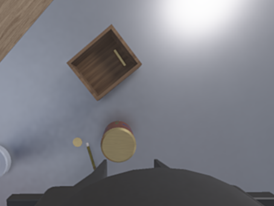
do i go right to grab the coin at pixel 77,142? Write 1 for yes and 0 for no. 0
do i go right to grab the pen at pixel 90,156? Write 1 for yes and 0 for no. 0
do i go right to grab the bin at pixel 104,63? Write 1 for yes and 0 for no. 0
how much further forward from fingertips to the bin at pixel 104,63 37.2 centimeters.
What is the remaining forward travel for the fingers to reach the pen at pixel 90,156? 37.2 centimeters.
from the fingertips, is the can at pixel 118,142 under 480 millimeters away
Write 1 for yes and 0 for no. 1
